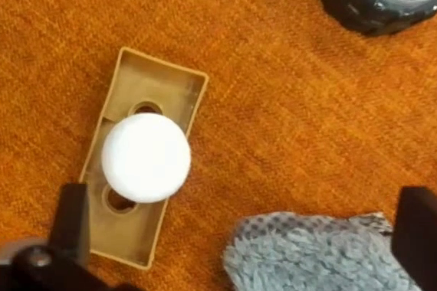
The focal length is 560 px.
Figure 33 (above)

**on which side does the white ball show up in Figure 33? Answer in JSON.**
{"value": "left"}

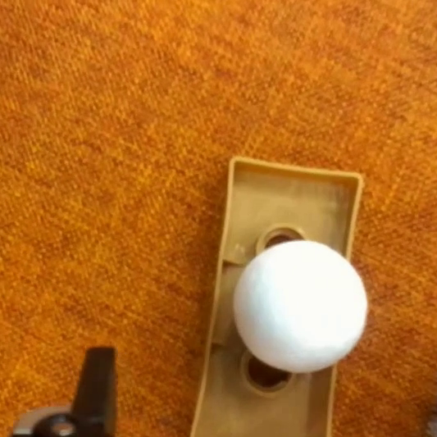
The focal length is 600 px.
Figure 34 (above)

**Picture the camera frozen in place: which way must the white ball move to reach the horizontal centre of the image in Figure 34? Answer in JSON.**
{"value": "left"}

